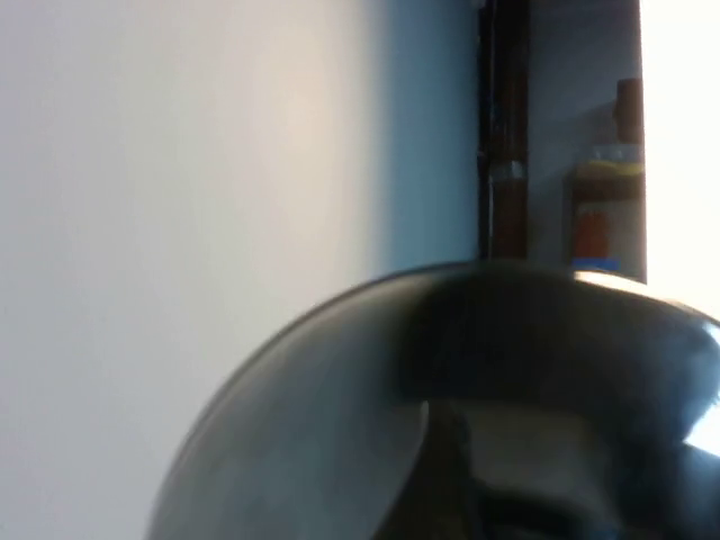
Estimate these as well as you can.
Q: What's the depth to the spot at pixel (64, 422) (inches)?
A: 25.5 inches
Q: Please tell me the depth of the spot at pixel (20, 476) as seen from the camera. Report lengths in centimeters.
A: 59.5 centimeters
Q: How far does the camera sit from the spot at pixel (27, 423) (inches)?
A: 24.0 inches
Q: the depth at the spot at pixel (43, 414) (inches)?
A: 24.7 inches
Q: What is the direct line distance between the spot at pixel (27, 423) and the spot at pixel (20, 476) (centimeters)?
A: 4.5 centimeters
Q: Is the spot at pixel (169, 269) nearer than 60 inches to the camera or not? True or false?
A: True
